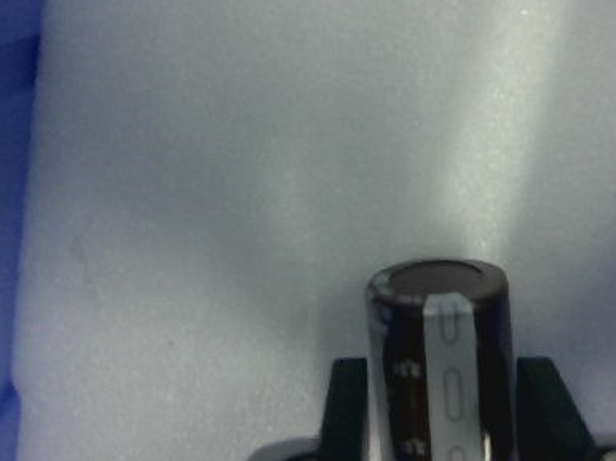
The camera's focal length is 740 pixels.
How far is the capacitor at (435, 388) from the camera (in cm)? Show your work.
Physical span ≈ 2.7 cm
Edges: (375, 393), (511, 382)
Span in pixels = √((511 - 375)² + (393 - 382)²) = 136 px
Depth = focal length · physical span / span in pixels = 740 · 2.7 / 136 = 14.7 cm
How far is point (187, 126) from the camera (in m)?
0.17
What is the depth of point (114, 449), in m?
0.19
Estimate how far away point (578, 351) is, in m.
0.19
